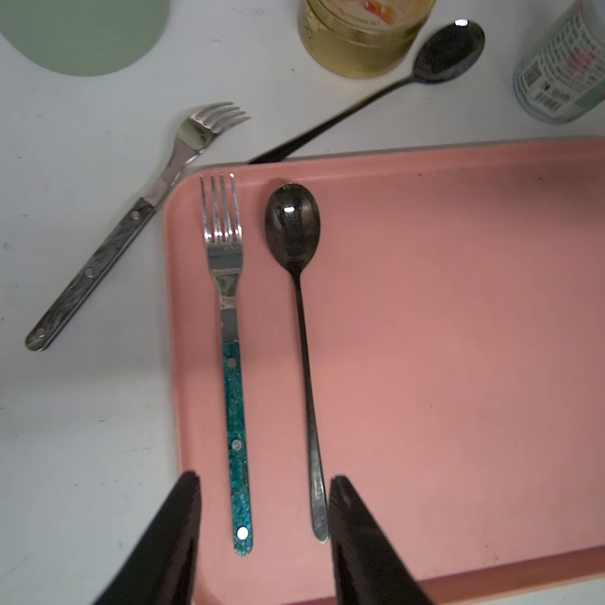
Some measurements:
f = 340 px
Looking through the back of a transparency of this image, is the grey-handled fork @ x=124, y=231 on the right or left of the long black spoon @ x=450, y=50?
right
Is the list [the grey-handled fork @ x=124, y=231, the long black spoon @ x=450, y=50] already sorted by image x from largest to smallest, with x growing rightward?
no
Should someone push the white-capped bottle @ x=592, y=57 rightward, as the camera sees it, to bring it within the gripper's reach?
no
